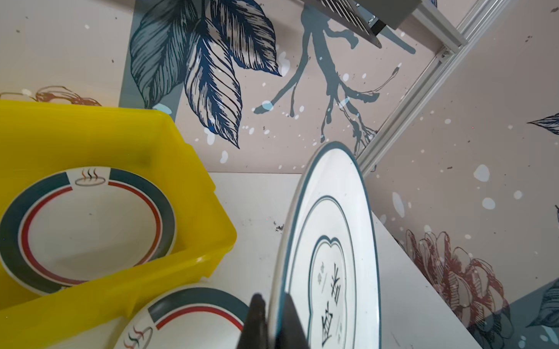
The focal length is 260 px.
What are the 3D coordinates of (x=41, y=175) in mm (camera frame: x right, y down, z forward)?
(-314, 0, 329)

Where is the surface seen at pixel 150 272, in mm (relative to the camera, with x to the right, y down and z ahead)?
(-117, 82, 234)

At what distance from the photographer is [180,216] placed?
0.372 metres

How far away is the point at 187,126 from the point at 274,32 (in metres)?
0.210

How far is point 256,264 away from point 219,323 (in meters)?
0.103

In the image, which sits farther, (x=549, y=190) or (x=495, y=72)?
(x=495, y=72)

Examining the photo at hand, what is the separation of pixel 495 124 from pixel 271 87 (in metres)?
0.486

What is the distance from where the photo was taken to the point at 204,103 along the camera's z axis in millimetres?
435

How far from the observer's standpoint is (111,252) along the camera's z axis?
0.299m

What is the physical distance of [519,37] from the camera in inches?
20.95

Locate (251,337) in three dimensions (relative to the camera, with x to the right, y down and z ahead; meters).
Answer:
(-0.008, 0.042, 0.074)

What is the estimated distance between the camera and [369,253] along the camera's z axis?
22.4 cm

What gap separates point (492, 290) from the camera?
58.2cm

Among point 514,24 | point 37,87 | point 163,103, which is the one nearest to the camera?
point 37,87

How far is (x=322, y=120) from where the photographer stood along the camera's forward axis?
0.615 meters

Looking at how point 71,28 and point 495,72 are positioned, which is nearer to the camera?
point 71,28

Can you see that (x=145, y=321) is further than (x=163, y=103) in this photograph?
No

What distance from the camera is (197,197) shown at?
0.342 m

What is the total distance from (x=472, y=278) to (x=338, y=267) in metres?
0.601

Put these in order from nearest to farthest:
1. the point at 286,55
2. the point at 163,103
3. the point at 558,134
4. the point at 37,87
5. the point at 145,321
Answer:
the point at 145,321 < the point at 37,87 < the point at 163,103 < the point at 286,55 < the point at 558,134

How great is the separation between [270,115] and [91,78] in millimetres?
306

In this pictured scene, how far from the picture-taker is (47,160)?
329 mm

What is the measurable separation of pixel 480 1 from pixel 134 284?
79.1 cm
